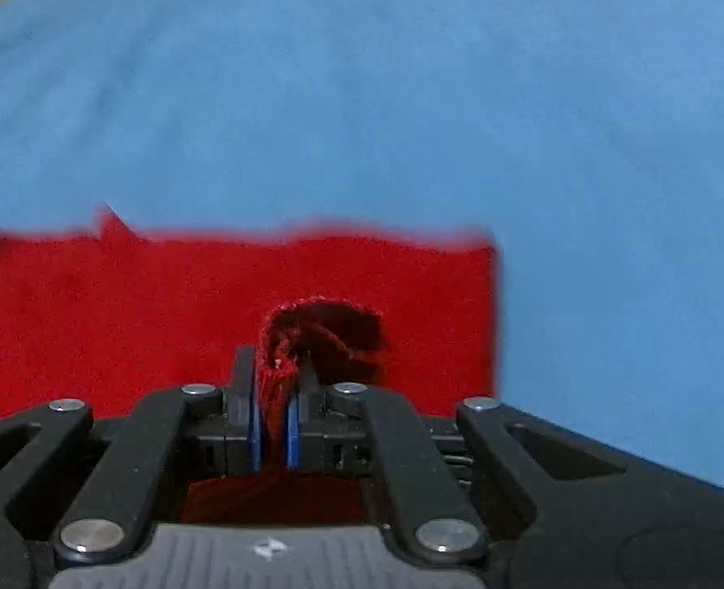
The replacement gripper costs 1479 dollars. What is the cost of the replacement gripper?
1479 dollars
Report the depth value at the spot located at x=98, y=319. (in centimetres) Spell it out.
Twenty-two centimetres.
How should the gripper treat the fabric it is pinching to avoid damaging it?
Hold it gently and avoid yanking
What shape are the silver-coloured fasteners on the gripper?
Round
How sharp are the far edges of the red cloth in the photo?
They look soft and blurry rather than sharp.
